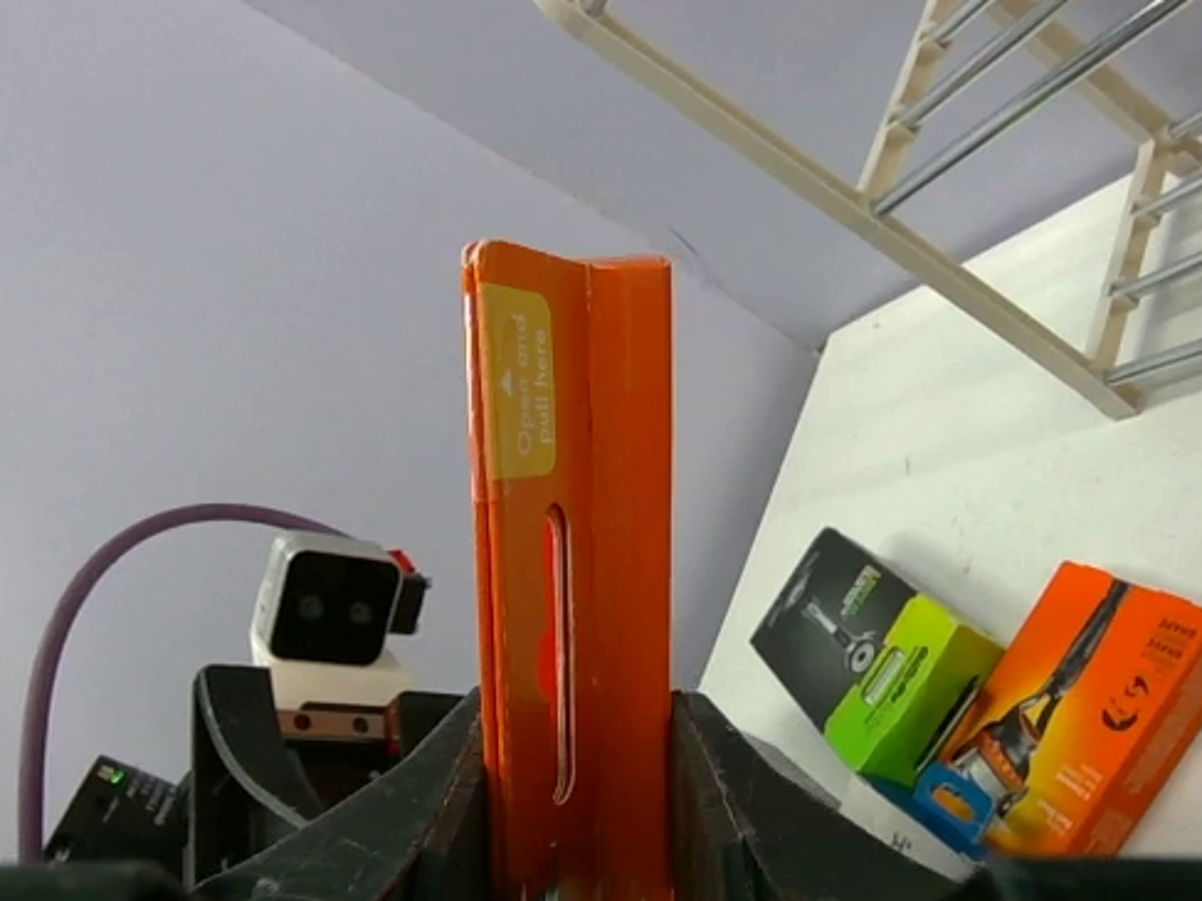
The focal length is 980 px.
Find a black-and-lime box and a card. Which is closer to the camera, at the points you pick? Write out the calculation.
Black-and-lime box: at (882, 665), depth ≈ 52.8 cm
Card: at (573, 603), depth ≈ 11.9 cm
Compare the depths: 11.9 < 52.8
Closer to the camera: card
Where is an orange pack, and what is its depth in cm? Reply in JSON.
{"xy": [1097, 702], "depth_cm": 42.5}
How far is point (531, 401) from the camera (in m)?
0.110
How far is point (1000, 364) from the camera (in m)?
0.654
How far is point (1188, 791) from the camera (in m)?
0.395
